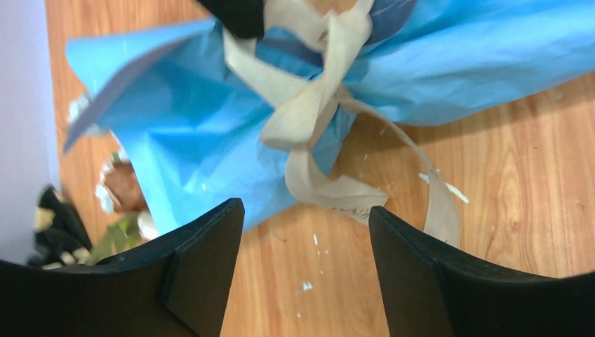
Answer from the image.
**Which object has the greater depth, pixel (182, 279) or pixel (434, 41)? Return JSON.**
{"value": "pixel (434, 41)"}

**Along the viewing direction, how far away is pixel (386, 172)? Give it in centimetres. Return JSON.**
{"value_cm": 22}

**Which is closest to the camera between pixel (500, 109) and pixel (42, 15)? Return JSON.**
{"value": "pixel (500, 109)"}

